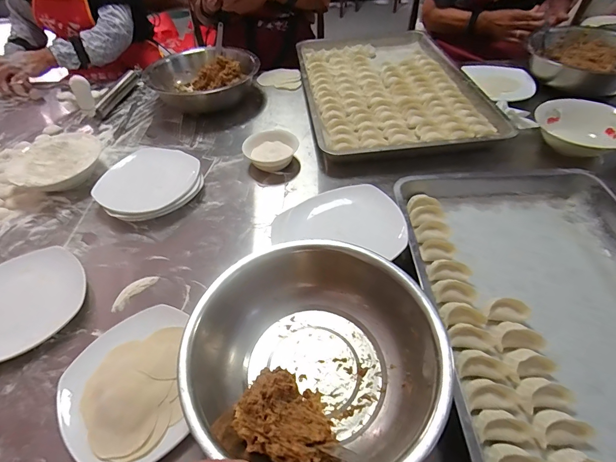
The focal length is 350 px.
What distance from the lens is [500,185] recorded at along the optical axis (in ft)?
2.014

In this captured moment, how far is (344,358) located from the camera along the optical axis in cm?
44.5

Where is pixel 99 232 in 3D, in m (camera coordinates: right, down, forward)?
(-0.371, 0.002, 0.607)

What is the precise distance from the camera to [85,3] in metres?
0.945

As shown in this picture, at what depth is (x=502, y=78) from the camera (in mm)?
877

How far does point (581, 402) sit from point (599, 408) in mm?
15

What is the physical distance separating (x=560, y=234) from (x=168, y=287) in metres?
0.610

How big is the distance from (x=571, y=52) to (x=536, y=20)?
12.2 centimetres

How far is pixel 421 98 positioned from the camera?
0.825 metres

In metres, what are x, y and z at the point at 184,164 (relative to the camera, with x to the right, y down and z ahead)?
(-0.235, -0.127, 0.658)

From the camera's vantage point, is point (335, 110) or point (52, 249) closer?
point (52, 249)

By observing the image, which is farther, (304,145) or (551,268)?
(304,145)

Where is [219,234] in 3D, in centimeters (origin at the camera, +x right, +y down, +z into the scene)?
(-15.3, 0.7, 59.6)

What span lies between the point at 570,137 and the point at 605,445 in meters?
0.558

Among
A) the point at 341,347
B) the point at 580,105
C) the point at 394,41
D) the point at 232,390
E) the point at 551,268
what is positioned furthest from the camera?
the point at 394,41

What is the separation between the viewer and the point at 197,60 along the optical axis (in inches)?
35.75

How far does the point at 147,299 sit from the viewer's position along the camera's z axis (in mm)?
512

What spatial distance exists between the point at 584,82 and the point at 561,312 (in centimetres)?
62.0

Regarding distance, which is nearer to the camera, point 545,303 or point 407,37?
point 545,303

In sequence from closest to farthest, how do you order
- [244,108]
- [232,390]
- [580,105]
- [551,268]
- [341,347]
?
[232,390] → [341,347] → [551,268] → [580,105] → [244,108]

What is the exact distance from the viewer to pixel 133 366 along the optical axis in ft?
1.394

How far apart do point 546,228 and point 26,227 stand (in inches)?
34.69

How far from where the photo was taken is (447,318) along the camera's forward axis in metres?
0.462
